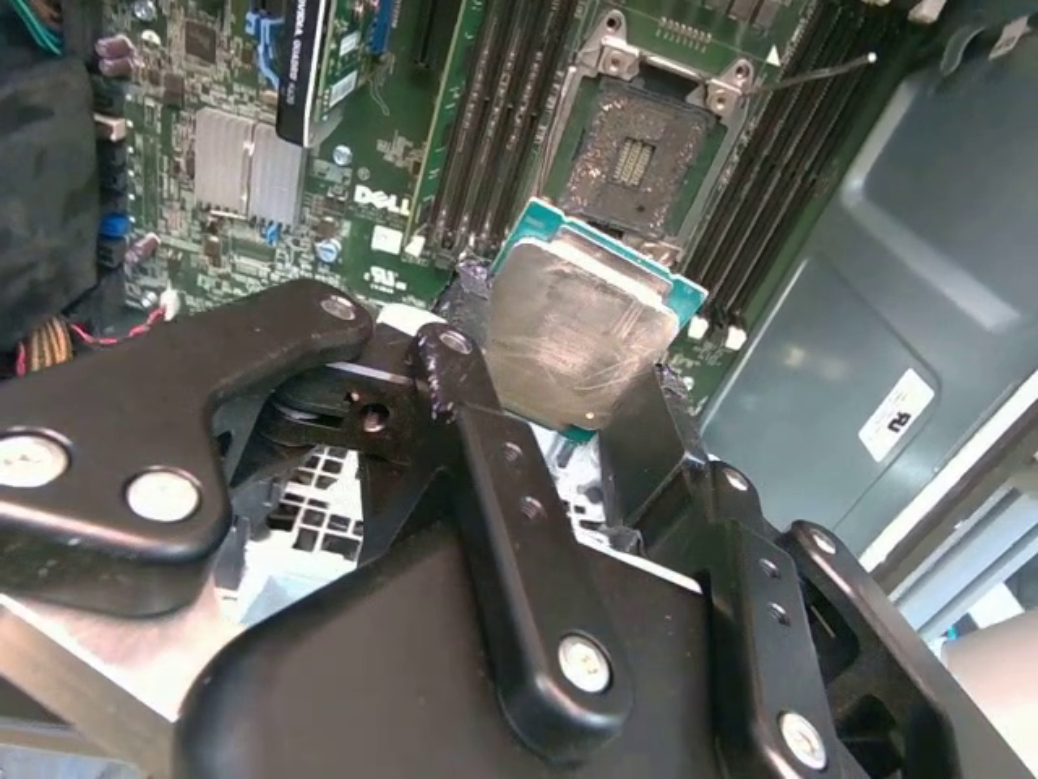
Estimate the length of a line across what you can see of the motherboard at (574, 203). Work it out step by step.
True span ~ 31.3 cm
Edges: (128, 203), (818, 203)
Span in pixels = 818 - 128 = 690 px
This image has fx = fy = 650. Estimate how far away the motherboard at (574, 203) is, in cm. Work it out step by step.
Distance from the camera = focal length * true span / span in pixels = 650 * 31.3 / 690 = 29.5 cm
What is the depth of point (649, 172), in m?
0.279
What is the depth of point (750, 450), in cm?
30.4
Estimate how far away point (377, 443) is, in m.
0.106
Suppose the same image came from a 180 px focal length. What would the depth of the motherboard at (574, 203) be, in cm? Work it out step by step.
Distance from the camera = focal length * true span / span in pixels = 180 * 31.3 / 690 = 8.2 cm
